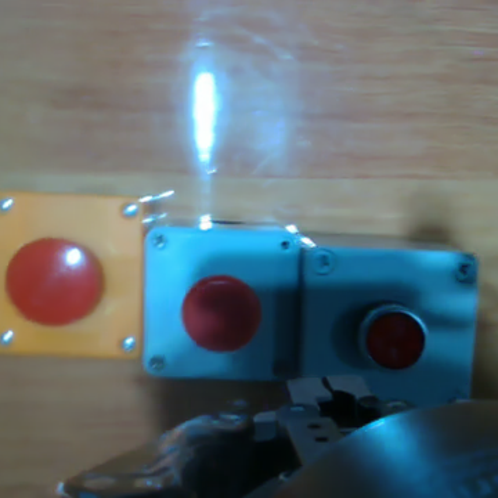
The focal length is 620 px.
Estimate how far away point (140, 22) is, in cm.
34.4
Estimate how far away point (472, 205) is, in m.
0.352
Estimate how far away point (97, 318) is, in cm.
29.5
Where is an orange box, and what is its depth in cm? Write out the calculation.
Location: (91, 220)
Edge pixels: (65, 194), (65, 356)
Size in the image = 356 − 194 = 162 px
Real size ≈ 7.6 cm
Depth = focal length × real size ÷ size in the image = 620 × 7.6 ÷ 162 = 29.1 cm
